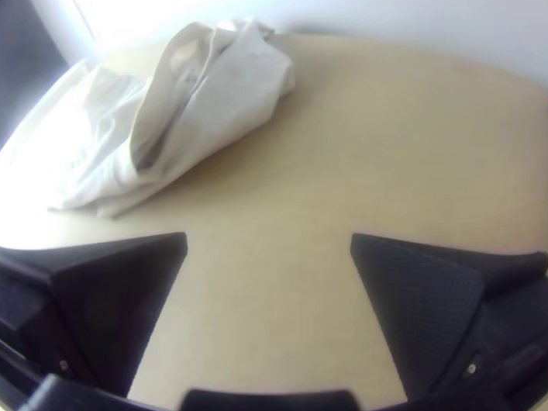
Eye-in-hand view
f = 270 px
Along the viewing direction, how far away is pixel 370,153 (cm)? 23.7 centimeters
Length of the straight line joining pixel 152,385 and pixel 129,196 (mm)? 190 millimeters
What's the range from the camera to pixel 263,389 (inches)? 6.2 inches
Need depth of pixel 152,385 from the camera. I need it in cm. 16.6 centimeters
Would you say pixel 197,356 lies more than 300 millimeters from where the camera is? No
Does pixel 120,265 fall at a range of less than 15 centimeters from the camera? Yes
